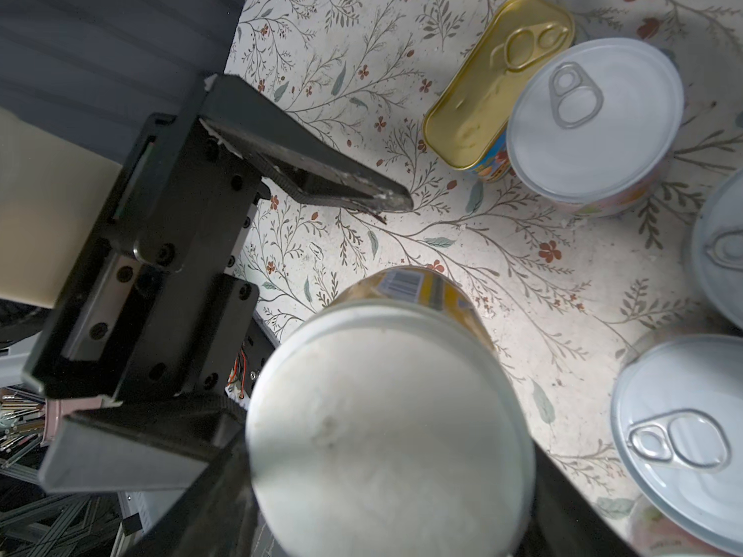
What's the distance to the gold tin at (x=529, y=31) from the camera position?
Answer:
20 cm
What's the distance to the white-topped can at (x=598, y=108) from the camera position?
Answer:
16 cm
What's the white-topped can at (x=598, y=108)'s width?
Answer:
8 cm
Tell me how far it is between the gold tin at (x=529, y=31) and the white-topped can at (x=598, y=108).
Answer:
7 cm
